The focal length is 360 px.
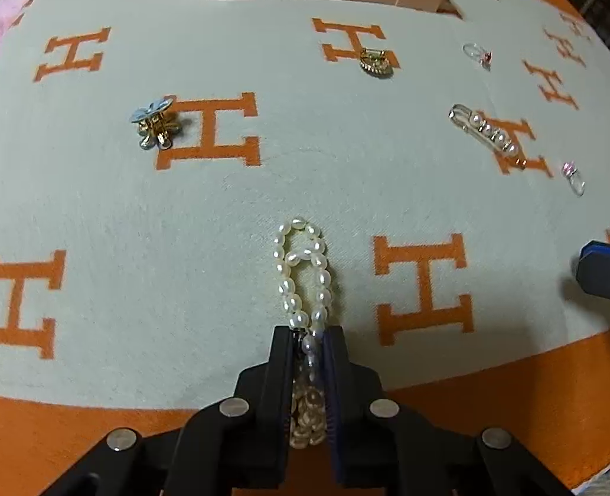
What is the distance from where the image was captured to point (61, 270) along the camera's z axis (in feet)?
0.405

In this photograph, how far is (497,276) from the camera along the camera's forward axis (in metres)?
0.153

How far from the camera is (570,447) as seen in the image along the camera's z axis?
5.04 inches

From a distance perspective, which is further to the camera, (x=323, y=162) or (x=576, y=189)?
(x=576, y=189)

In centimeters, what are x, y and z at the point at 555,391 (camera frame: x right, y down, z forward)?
(12.3, 7.0, 13.7)

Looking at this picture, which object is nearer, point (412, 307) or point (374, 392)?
point (374, 392)

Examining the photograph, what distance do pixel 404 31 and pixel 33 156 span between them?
0.771 feet

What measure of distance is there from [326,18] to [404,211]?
0.141 m

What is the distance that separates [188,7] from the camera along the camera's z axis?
7.35 inches

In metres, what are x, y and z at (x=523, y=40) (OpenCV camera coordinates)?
(0.197, -0.186, 0.243)

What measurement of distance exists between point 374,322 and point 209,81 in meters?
0.139

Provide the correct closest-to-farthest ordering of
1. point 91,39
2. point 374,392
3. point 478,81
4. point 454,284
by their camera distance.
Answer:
point 374,392 → point 454,284 → point 91,39 → point 478,81

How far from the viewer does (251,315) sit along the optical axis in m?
0.130

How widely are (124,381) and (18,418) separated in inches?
2.18

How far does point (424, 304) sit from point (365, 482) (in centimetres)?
9.0

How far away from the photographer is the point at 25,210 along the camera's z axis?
0.421ft

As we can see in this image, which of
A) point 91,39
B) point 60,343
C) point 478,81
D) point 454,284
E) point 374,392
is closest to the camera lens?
point 374,392

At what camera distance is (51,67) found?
0.157 meters

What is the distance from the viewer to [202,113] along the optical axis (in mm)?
158

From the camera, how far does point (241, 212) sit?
144 mm

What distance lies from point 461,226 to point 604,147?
195 millimetres

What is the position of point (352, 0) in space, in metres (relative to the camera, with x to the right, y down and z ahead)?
(0.034, -0.175, 0.212)
